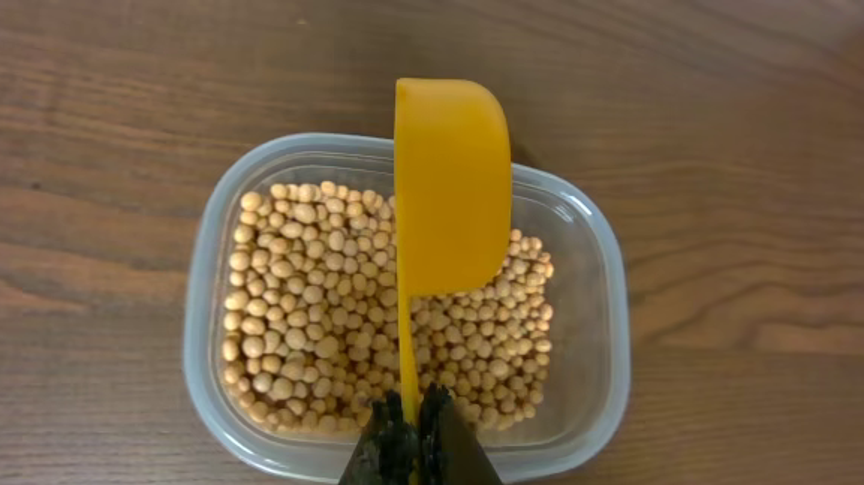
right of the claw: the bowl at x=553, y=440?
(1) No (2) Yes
(2) Yes
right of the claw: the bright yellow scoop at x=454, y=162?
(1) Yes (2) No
(1) Yes
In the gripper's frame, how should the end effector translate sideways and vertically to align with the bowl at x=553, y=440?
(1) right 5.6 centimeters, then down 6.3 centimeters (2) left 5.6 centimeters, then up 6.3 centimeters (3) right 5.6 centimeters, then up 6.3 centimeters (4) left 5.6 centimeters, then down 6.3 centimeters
(1) right 5.6 centimeters, then down 6.3 centimeters
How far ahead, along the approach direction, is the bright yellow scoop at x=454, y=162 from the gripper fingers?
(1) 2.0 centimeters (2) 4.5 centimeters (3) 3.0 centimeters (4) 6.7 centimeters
(2) 4.5 centimeters
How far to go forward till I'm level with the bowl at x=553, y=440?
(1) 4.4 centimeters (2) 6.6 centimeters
(2) 6.6 centimeters
